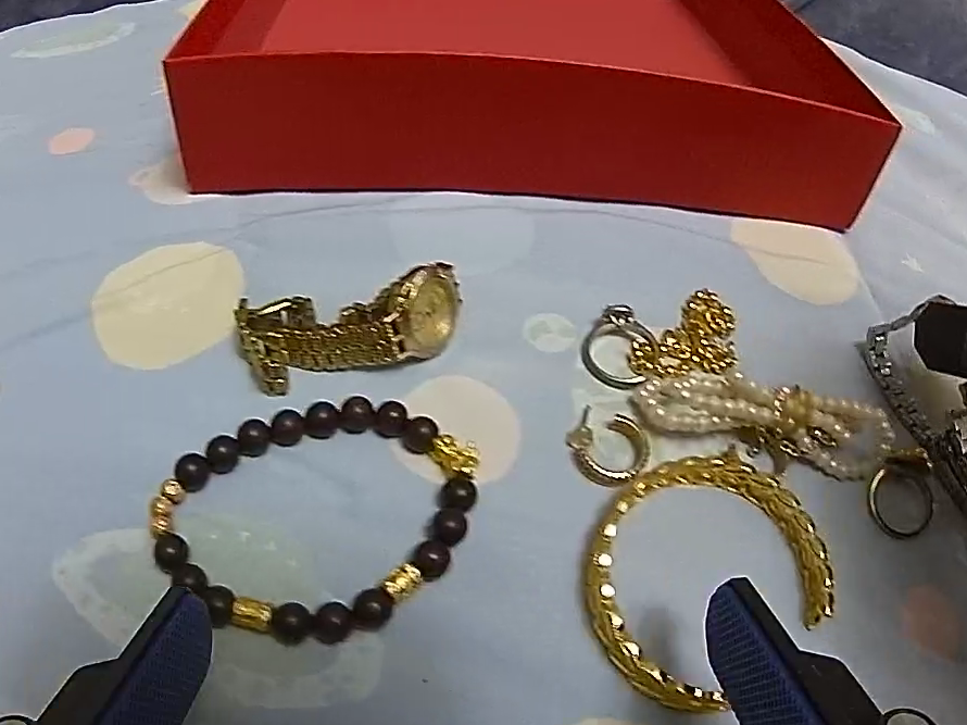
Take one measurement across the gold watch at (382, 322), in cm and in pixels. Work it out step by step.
Actual size ≈ 5.6 cm
Opposite edges: (240, 350), (460, 307)
Size in pixels = √((460 - 240)² + (350 - 307)²) = 224 px
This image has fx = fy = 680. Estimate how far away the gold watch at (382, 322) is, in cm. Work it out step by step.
Depth = focal length · actual size / size in pixels = 680 · 5.6 / 224 = 17.0 cm
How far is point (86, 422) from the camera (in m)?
0.15
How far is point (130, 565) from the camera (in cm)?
13.0
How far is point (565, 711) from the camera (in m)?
0.12
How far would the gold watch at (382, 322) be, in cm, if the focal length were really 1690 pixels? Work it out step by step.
Depth = focal length · actual size / size in pixels = 1690 · 5.6 / 224 = 42.2 cm
